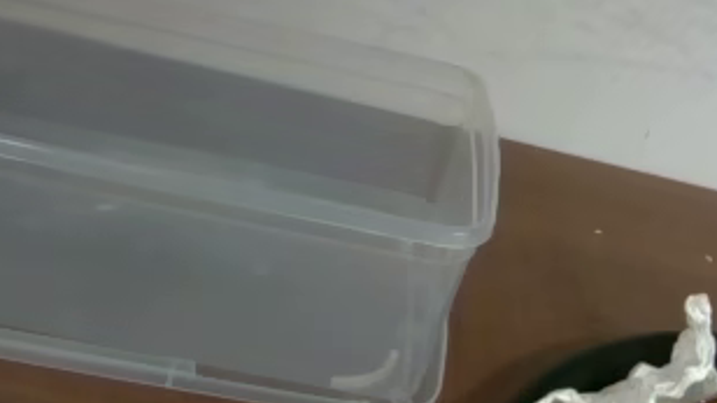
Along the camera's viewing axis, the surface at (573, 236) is 50.1 cm out.
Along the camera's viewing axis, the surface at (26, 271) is 33.2 cm out.
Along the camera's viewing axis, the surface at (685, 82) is 57.5 cm out.
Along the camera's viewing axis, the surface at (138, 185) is 27.4 cm out.
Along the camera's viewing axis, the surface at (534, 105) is 60.6 cm out.
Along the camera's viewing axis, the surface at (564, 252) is 48.0 cm out.
